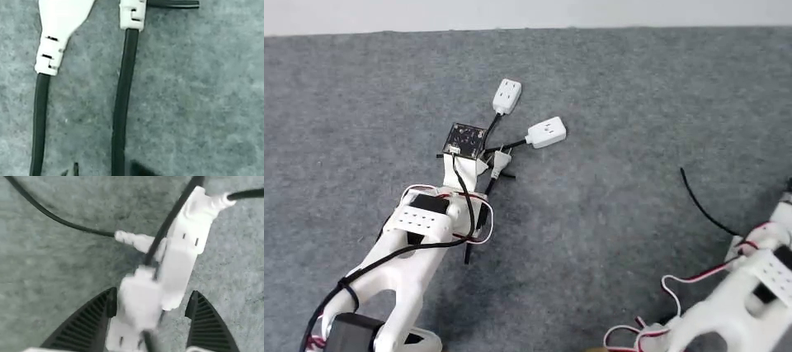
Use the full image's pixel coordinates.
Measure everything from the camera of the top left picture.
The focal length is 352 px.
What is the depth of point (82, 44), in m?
0.12
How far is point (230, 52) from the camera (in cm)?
12.0
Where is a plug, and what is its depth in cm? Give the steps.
Position in the image: (64, 8)
Endpoints: (38, 0), (94, 2)
Span in pixels = sqrt((94 - 38)^2 + (2 - 0)^2) = 56 px
Actual span: about 1.8 cm
Distance = focal length * actual span / span in pixels = 352 * 1.8 / 56 = 11.3 cm
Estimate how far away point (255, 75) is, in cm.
12.1
